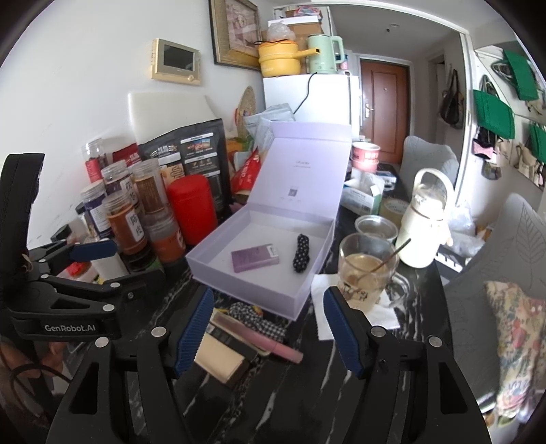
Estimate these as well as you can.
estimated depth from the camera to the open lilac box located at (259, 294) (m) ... 0.311
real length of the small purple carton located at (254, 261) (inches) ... 3.6
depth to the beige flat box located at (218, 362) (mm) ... 221
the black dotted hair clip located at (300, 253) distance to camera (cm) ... 39.5
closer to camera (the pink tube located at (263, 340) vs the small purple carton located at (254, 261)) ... pink tube
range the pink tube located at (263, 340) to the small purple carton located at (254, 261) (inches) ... 6.8
